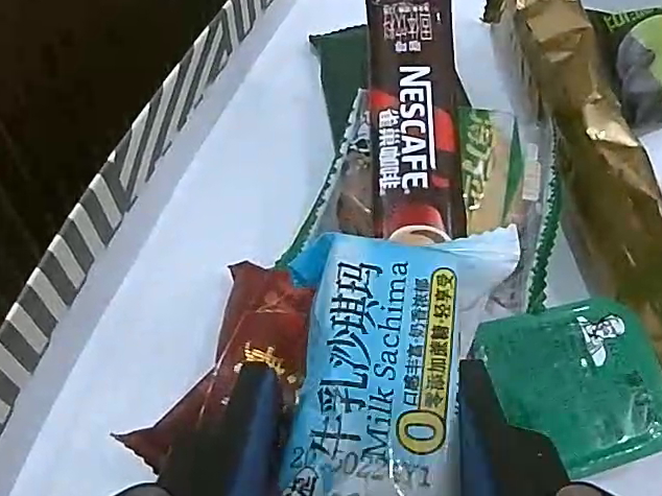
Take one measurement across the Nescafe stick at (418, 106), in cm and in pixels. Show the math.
Physical size ~ 2.5 cm
Opposite edges: (368, 108), (462, 106)
Apparent size = sqrt((462 - 368)**2 + (108 - 106)**2) = 94 px
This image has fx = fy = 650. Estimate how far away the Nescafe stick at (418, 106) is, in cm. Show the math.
Distance from the camera = focal length * physical size / apparent size = 650 * 2.5 / 94 = 17.3 cm
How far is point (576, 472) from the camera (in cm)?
13.1
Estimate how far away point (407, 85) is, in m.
0.170
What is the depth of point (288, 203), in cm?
19.7
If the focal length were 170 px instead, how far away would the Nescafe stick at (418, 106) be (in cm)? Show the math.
Distance from the camera = focal length * physical size / apparent size = 170 * 2.5 / 94 = 4.5 cm
